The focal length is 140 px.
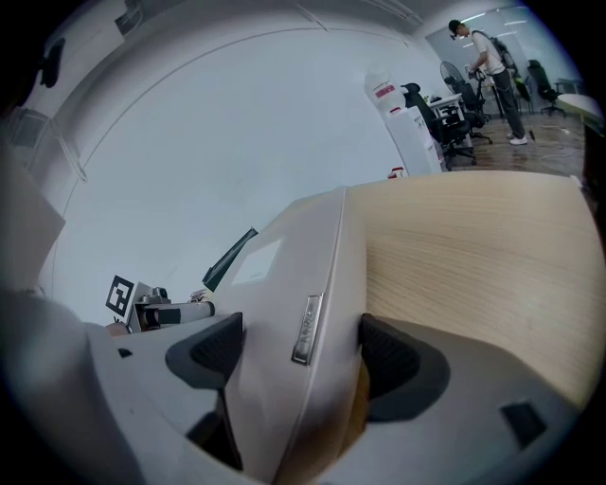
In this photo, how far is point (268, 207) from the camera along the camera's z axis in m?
0.848

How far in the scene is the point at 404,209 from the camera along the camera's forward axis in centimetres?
18.6

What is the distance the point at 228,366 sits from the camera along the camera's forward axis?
0.199 feet

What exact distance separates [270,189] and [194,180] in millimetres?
451

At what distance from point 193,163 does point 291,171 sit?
23.20 inches

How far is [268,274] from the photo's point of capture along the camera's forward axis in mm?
116

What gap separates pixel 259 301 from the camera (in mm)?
101

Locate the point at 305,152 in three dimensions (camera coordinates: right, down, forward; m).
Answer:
(0.009, -0.600, 0.853)

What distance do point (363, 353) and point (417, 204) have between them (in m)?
0.210

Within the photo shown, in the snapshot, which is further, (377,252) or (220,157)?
(220,157)

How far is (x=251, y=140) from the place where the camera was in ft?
2.362

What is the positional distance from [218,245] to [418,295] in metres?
0.920

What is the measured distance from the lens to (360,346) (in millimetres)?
73

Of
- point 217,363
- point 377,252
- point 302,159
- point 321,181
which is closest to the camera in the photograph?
point 217,363

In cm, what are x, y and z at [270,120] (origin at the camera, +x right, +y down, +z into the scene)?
(-21.2, -77.5, 72.5)

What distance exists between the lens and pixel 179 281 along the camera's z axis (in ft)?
2.383

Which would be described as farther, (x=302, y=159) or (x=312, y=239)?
(x=302, y=159)

